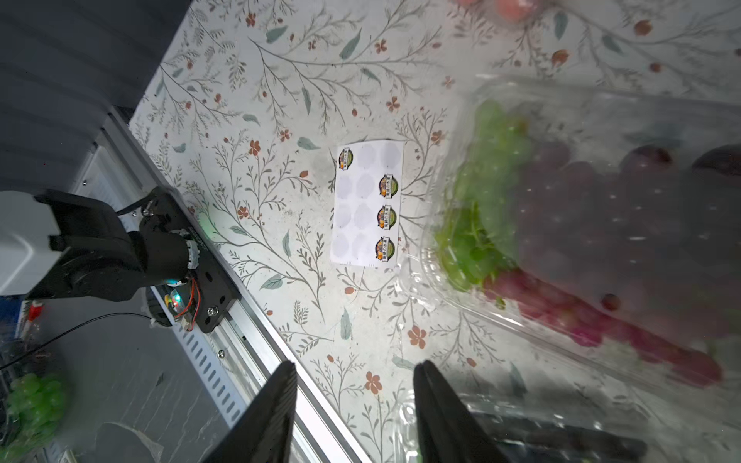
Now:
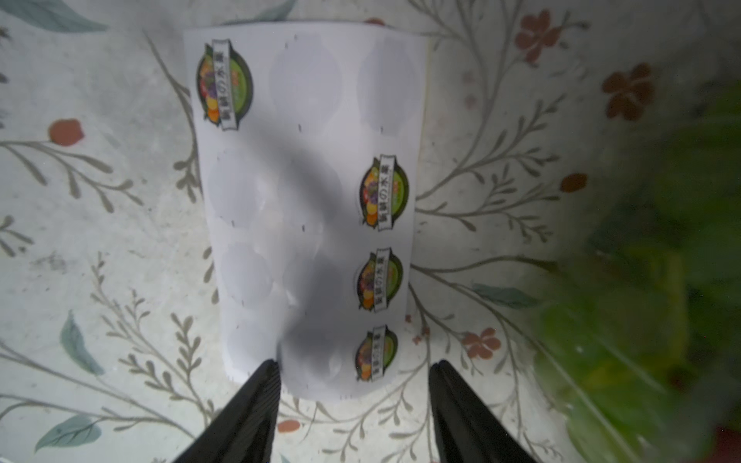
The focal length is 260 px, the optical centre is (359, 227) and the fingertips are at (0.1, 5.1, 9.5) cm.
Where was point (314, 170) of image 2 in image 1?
[366, 179]
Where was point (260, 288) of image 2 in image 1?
[347, 220]
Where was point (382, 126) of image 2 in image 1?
[387, 166]
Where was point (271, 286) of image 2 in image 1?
[350, 219]
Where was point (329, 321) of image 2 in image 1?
[367, 230]
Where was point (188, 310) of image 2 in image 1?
[322, 231]
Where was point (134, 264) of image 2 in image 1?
[310, 213]
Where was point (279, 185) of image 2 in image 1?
[356, 184]
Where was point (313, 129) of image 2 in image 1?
[367, 167]
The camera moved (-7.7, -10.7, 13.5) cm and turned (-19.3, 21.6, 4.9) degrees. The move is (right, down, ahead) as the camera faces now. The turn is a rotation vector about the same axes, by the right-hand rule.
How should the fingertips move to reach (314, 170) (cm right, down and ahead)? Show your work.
In image 1: (366, 179)
Lens distortion: small, but non-square pixels can throw off triangulation
Estimated depth ≈ 7.8 cm
Right of the camera = (x - centre x) * depth / focal length = (314 - 359) * 7.8 / 260 = -1.4 cm
Down from the camera = (y - centre y) * depth / focal length = (170 - 227) * 7.8 / 260 = -1.7 cm
Offset = (right, down, depth) - fingertips = (-1.4, -1.7, 7.8) - (0.1, 5.1, 9.5) = (-1.5, -6.8, -1.7) cm
Would closing now pinch that exact spot? no
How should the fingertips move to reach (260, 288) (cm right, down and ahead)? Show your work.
In image 1: (347, 220)
Lens distortion: small
Corrected for the turn = (347, 220) rotated by (19.3, -21.6, -4.9) degrees = (231, 128)
Parallax in y = 128 - 288 = -160 px
Pixels from centre = 128 - 227 = -99 px
Depth = (focal length * move down - pixels from centre * move ahead) / parallax = (260 * (-10.7) - (-99) * 13.5) / (-160) = (-2782 - (-1336.5)) / (-160) = -1445.5 / (-160) = 9.0 cm
Right of the camera = (x - centre x) * depth / focal length = (260 - 359) * 9.0 / 260 = -3.4 cm
Down from the camera = (y - centre y) * depth / focal length = (288 - 227) * 9.0 / 260 = 2.1 cm
Offset = (right, down, depth) - fingertips = (-3.4, 2.1, 9.0) - (0.1, 5.1, 9.5) = (-3.5, -3.0, -0.5) cm
Would closing now pinch that exact spot? no
